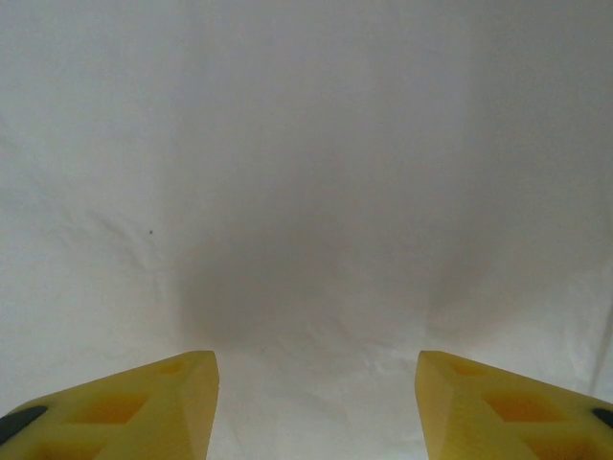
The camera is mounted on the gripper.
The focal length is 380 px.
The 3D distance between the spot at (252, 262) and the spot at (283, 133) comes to 0.03m.
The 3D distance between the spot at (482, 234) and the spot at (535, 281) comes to 0.02m.
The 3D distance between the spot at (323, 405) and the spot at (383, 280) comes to 0.04m.
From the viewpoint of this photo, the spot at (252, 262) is 0.09m away.
